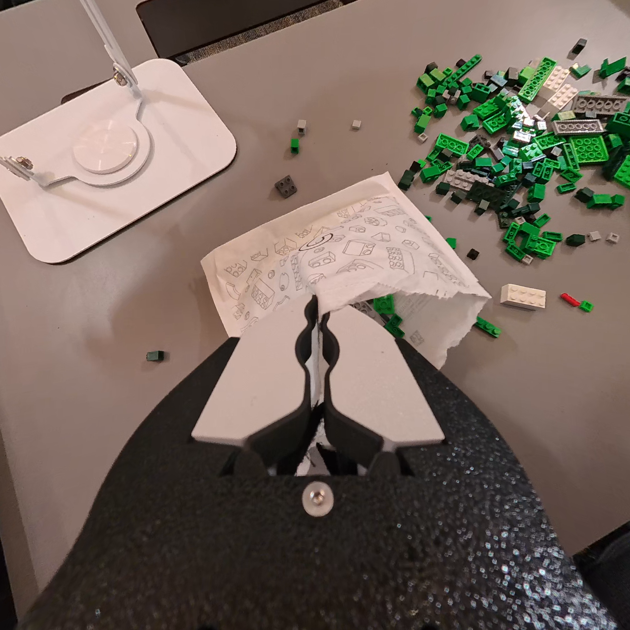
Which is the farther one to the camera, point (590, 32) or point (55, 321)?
point (590, 32)

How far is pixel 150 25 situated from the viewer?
1.027 feet

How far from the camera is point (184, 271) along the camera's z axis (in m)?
0.251

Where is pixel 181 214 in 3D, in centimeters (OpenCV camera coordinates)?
(-13.3, -10.1, 26.4)

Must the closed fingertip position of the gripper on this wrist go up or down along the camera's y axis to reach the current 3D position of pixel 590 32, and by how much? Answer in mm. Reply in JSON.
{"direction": "up", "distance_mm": 318}

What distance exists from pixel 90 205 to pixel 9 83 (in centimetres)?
19.8

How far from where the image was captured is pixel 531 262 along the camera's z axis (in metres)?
0.250

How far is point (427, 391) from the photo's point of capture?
0.076 m

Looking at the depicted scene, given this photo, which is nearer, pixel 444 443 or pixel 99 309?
pixel 444 443

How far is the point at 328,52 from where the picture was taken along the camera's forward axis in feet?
0.997

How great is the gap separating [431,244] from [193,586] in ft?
0.670

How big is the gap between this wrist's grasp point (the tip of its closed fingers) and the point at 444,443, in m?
0.095

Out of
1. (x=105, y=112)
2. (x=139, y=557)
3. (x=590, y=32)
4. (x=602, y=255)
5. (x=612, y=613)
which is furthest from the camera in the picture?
(x=590, y=32)

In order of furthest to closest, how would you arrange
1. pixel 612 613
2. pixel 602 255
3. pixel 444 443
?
pixel 602 255
pixel 612 613
pixel 444 443

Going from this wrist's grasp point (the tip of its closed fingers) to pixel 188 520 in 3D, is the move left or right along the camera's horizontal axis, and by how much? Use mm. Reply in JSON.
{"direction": "left", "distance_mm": 23}

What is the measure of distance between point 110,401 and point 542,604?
28.3 centimetres

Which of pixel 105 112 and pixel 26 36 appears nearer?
pixel 105 112

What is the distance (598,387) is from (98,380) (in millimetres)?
431

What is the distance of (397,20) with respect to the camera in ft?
1.026

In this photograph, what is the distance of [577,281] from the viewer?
0.804 feet

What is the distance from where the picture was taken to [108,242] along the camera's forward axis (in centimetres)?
25.8

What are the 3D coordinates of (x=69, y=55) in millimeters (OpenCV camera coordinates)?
(-283, -300, 305)

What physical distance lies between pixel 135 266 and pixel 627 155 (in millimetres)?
501

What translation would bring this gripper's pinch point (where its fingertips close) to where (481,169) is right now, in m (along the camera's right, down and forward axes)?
(0.166, -0.137, 0.120)

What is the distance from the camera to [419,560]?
42mm

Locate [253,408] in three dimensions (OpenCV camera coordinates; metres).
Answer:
(-0.017, 0.025, 0.071)

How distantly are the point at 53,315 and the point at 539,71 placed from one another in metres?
0.555
